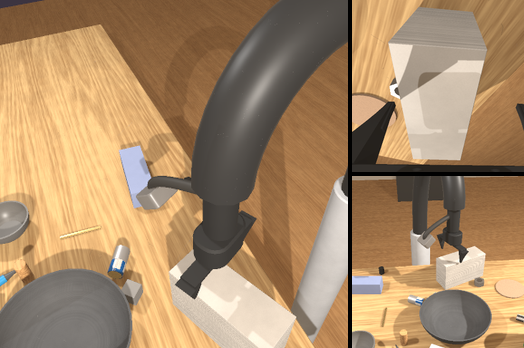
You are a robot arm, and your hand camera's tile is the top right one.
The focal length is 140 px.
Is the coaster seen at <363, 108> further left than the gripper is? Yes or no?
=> yes
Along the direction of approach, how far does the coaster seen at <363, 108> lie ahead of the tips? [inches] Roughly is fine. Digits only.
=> 4
